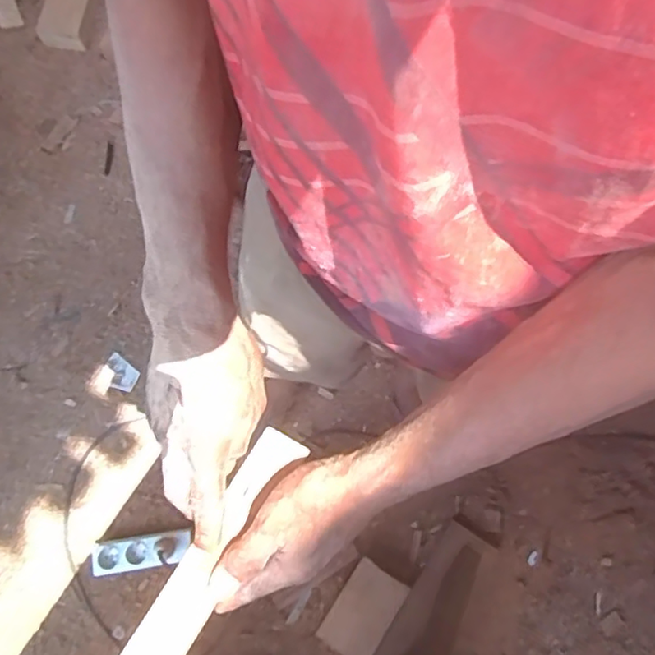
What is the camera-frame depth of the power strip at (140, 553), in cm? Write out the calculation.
Edge pixels: (91, 560), (189, 546)
True size across the line of sight ≈ 19.0 cm
Apparent size = √((189 − 91)² + (560 − 546)²) = 99 px
Focal length ≈ 590 px
Depth = focal length × true size ÷ apparent size = 590 × 19.0 ÷ 99 = 113.2 cm
